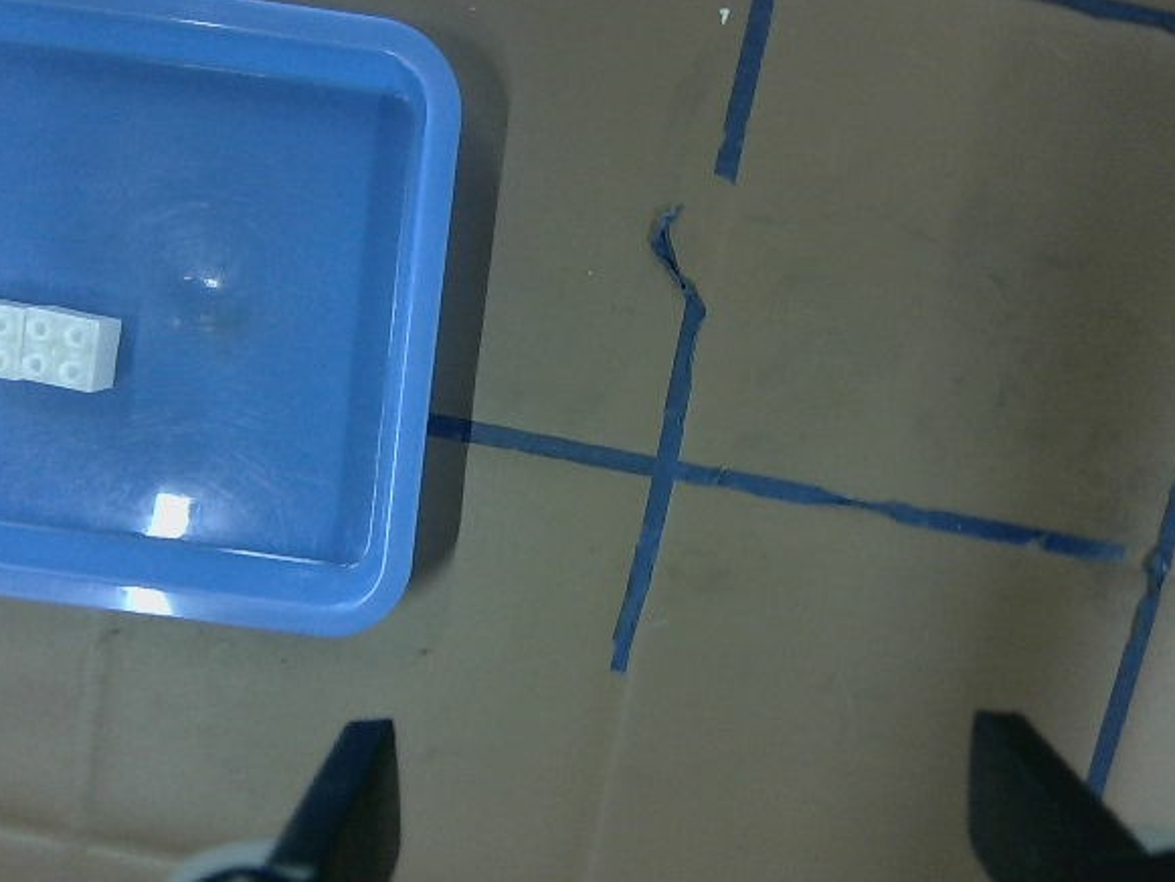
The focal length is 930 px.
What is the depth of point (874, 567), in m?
0.44
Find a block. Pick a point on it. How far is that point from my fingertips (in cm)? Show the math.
Where the fingertips would meet: pixel (680, 741), depth ≈ 16.0 cm
Block: pixel (71, 346), depth ≈ 40.7 cm
Forward = object depth - fingertip depth = 40.7 - 16.0 = 24.7 cm
Right of the fingertips ≈ -24.9 cm
Down from the fingertips ≈ -7.9 cm
Total distance = sqrt(forward^2 + right^2 + down^2) = sqrt(24.7^2 + (-24.9)^2 + (-7.9)^2) = 36.0 cm
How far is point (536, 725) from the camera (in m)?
0.45
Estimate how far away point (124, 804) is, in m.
0.46
